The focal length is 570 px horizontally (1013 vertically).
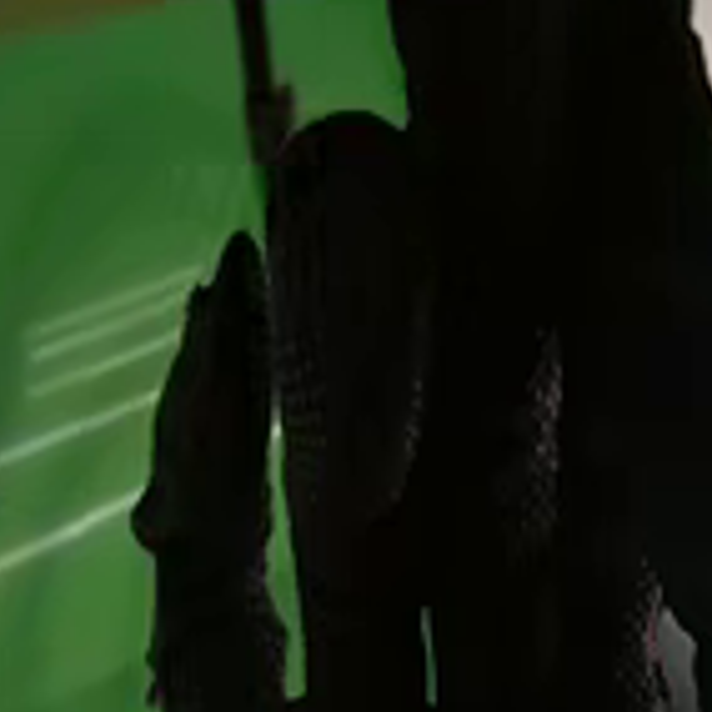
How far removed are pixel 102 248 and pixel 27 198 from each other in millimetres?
139

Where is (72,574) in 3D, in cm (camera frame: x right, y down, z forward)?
(-60.9, 26.7, 127.5)

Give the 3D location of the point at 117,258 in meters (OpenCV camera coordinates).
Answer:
(-0.496, -0.114, 1.249)

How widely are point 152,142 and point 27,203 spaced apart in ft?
0.793

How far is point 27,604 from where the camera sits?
1.244 m

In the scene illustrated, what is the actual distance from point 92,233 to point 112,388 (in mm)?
189

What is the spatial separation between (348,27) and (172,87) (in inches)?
15.30

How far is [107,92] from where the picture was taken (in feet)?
3.962

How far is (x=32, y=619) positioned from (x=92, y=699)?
164 mm

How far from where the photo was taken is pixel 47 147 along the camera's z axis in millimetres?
1181

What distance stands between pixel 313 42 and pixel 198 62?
0.247m

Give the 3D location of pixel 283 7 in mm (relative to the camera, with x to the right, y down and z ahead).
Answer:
(-153, -422, 1263)

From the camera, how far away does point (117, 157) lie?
4.028 ft

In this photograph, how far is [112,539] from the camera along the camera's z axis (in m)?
1.304

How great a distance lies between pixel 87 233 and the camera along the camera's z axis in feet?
4.014

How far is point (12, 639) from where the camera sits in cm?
123.6

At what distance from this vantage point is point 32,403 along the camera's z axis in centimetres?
121.7

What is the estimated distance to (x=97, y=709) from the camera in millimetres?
1316
